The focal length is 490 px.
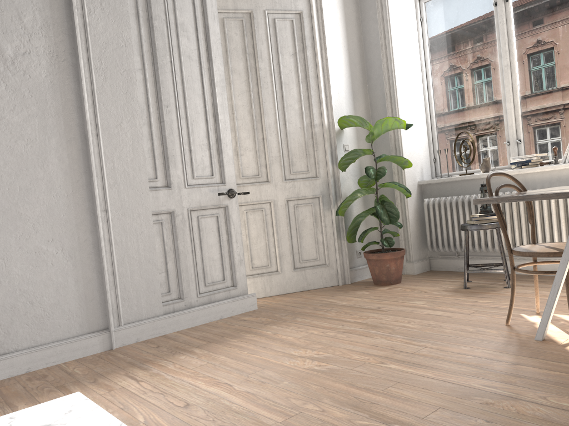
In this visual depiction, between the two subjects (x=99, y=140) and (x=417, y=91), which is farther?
(x=417, y=91)

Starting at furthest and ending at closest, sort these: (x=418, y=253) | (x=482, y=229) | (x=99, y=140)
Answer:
(x=418, y=253)
(x=482, y=229)
(x=99, y=140)

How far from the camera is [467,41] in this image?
4857mm

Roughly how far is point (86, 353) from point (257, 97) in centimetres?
265

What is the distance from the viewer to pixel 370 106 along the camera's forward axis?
5.21 metres

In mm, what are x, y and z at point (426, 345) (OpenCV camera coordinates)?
(785, 709, 2724)

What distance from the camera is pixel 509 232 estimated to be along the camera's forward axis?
430 centimetres

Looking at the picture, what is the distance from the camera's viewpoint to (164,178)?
12.2ft

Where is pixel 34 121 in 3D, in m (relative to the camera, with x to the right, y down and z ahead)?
(-1.58, -0.60, 3.11)

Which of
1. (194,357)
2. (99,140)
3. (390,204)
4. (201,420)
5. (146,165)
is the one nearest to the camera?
(201,420)

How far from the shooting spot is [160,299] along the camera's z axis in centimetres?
361

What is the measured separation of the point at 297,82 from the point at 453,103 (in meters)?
1.64

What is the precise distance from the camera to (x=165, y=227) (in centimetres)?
370

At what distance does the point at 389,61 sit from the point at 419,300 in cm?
250

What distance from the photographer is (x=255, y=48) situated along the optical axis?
4.59m

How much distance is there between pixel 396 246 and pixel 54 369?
3.39 m

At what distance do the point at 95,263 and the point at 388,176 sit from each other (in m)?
3.06

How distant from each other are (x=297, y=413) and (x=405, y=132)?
11.9 ft

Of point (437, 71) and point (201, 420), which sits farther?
point (437, 71)

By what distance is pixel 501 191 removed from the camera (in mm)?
4510

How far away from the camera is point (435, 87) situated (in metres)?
5.18

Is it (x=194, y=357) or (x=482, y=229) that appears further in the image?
(x=482, y=229)

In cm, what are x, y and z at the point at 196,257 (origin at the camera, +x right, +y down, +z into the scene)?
(-69, 31, 386)
